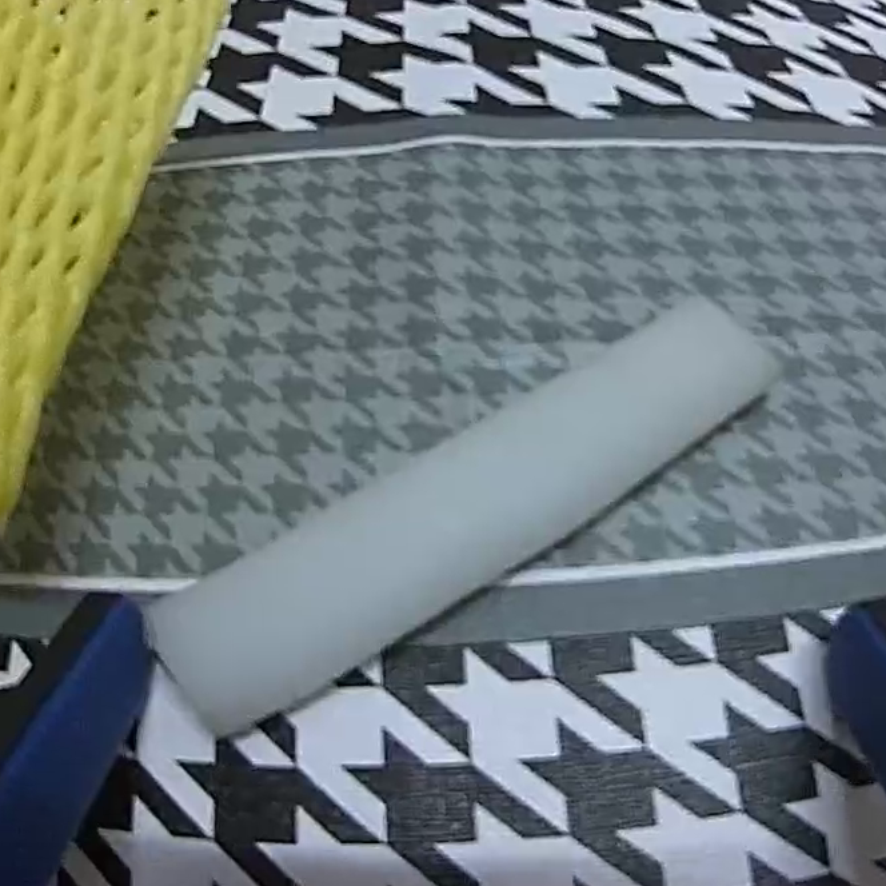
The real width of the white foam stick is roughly 2.1cm.
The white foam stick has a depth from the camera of 10.4cm.
